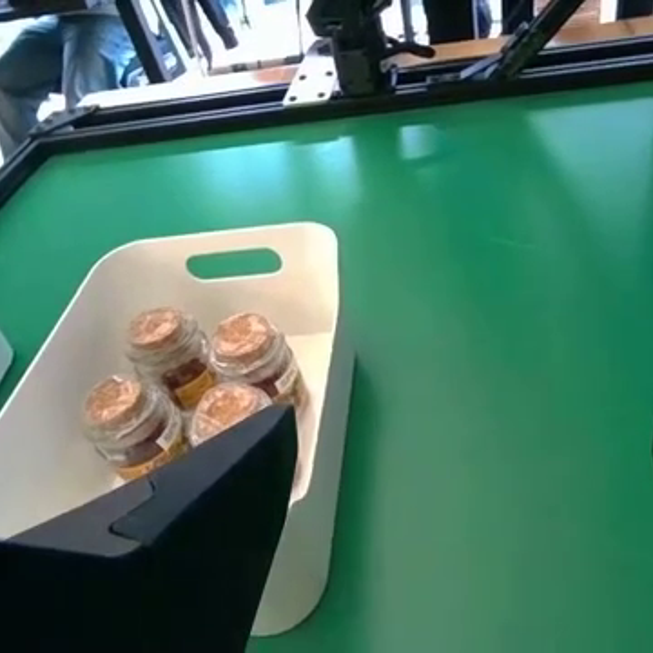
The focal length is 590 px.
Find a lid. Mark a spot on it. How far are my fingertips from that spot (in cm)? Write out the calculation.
Where the fingertips would meet: at (462, 435), depth ≈ 11.0 cm
Lid: at (243, 334), depth ≈ 29.4 cm
Forward = object depth - fingertip depth = 29.4 - 11.0 = 18.4 cm
Right of the fingertips ≈ -9.2 cm
Down from the fingertips ≈ -1.8 cm
Total distance = sqrt(forward^2 + right^2 + down^2) = sqrt(18.4^2 + (-9.2)^2 + (-1.8)^2) = 20.7 cm
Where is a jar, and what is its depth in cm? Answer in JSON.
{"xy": [131, 410], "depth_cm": 27.1}
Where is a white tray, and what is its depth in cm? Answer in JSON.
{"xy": [37, 472], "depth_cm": 26.6}
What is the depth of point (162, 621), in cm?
6.2
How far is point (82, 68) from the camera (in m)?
2.328
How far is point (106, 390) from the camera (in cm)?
27.9
